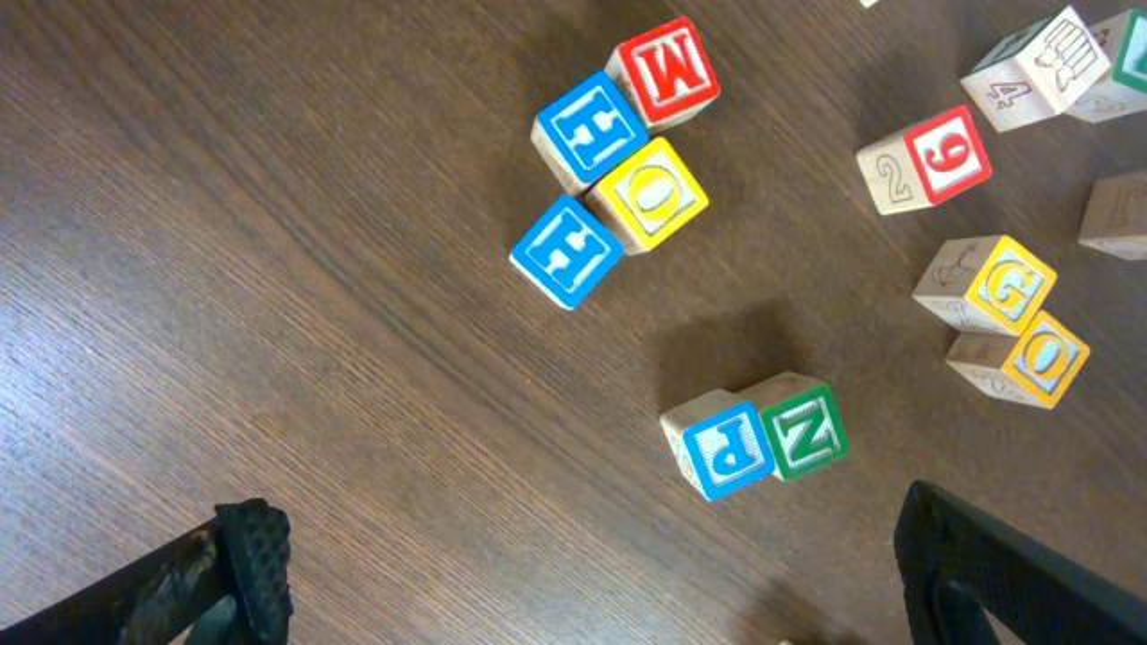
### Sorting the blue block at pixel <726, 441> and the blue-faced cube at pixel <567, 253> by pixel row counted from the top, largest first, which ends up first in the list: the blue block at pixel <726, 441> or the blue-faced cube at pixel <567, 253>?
the blue block

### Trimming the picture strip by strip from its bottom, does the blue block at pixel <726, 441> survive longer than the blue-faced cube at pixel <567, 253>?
no

